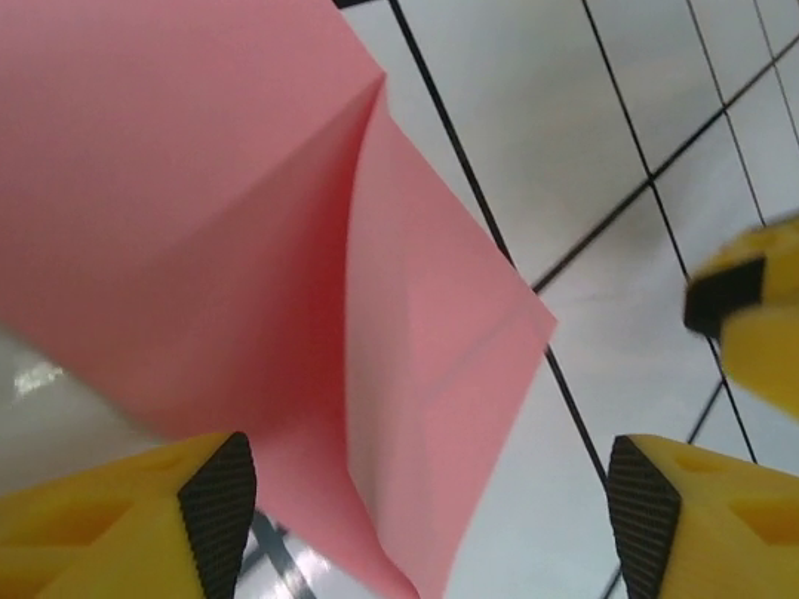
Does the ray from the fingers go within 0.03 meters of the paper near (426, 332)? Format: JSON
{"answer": true}
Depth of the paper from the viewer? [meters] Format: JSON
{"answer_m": 0.156}
